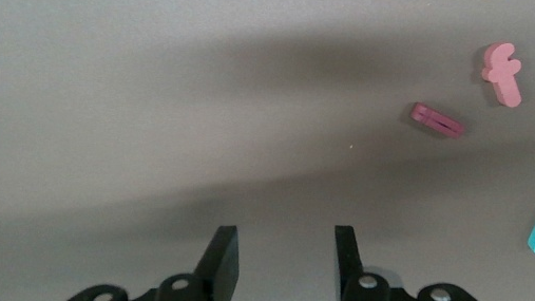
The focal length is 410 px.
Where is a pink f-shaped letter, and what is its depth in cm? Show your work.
Pixel: (500, 69)
Edges: (501, 42), (501, 104)
Span in pixels = 104 - 42 = 62 px
Actual span: about 3.2 cm
Distance = focal length * actual span / span in pixels = 410 * 3.2 / 62 = 21.2 cm
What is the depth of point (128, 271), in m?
0.226
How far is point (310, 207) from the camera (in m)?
0.221
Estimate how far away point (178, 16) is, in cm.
19.4
